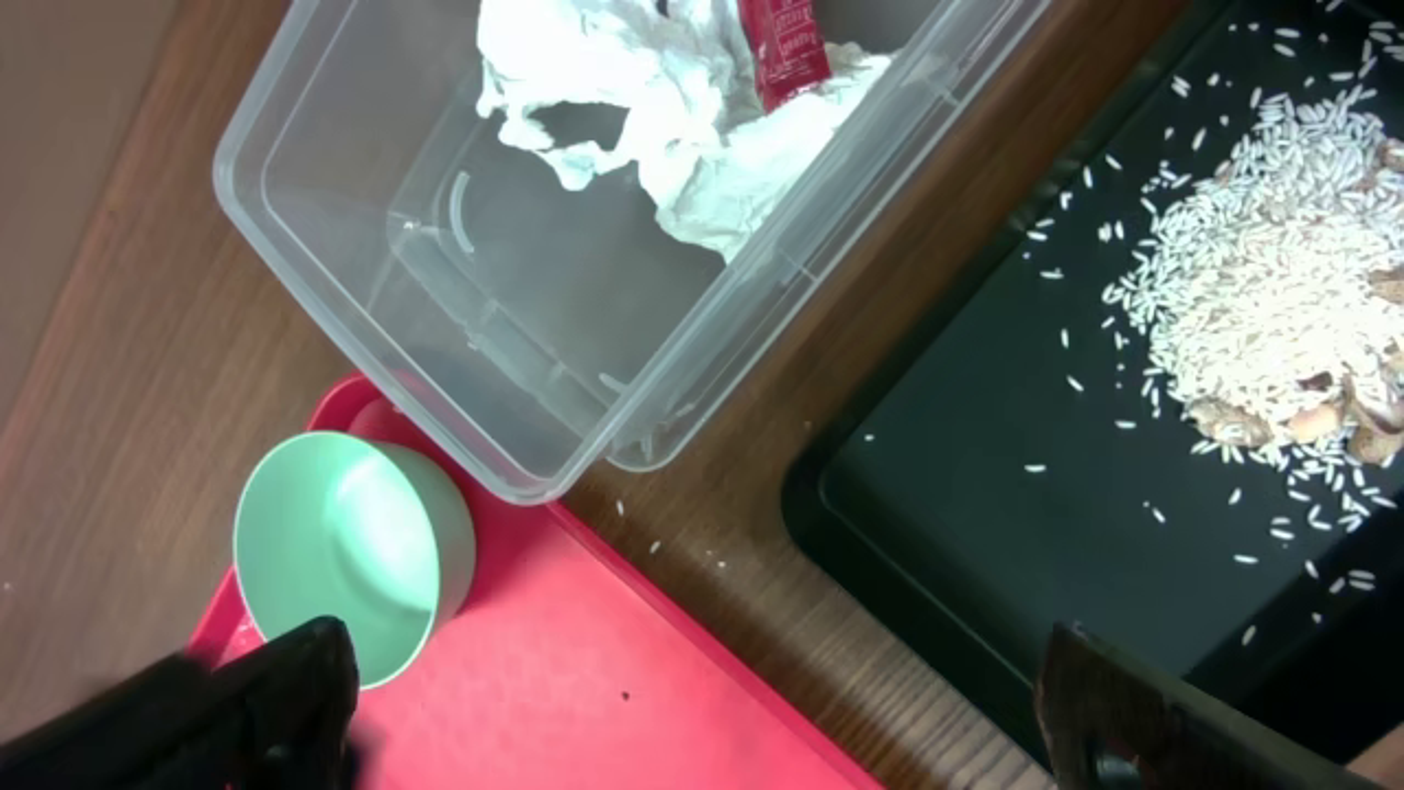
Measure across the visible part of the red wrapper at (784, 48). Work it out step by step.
Actual size ≈ 2.5 cm
Opposite edges: (756, 55), (822, 39)
Size in the image = √((822 - 756)² + (55 - 39)²) = 68 px
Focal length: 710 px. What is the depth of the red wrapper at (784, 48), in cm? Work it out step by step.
Depth = focal length × actual size / size in the image = 710 × 2.5 / 68 = 26.1 cm
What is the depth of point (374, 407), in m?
0.362
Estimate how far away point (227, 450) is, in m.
0.406
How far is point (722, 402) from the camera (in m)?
0.309
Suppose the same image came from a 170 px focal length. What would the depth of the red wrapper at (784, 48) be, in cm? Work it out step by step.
Depth = focal length × actual size / size in the image = 170 × 2.5 / 68 = 6.2 cm
